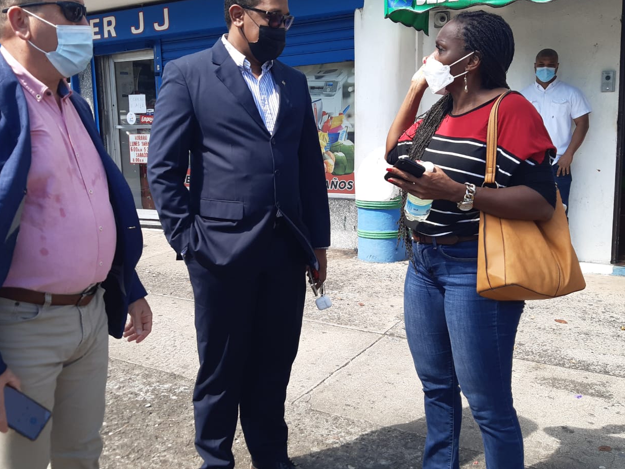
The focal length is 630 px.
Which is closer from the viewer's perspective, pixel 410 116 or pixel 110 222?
pixel 110 222

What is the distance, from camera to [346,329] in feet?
15.8

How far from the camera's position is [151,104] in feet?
29.5

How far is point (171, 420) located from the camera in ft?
11.3

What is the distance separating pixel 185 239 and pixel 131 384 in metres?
1.78

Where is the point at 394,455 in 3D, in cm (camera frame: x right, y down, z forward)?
(39, 106, 306)

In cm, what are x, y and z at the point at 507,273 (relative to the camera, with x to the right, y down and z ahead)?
(64, 13, 211)

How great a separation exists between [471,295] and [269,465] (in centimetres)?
125

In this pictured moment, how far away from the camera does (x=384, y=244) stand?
6.70 m

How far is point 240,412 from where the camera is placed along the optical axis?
2.85 metres

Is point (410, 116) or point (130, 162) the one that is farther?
point (130, 162)

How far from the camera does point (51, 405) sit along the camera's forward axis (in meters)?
1.88

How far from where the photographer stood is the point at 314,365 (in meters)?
4.15

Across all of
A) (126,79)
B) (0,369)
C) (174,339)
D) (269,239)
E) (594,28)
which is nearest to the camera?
(0,369)

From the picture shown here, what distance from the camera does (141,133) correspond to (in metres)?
9.13

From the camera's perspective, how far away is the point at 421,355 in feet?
8.29

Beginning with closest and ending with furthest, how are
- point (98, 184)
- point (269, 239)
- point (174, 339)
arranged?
1. point (98, 184)
2. point (269, 239)
3. point (174, 339)

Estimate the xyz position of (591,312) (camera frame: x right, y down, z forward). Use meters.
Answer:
(2.20, 0.61, 5.08)

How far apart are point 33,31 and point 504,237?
165 cm

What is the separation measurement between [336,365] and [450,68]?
7.78ft

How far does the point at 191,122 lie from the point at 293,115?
0.44m

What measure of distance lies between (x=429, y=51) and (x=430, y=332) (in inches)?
190

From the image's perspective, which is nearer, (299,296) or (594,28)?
(299,296)
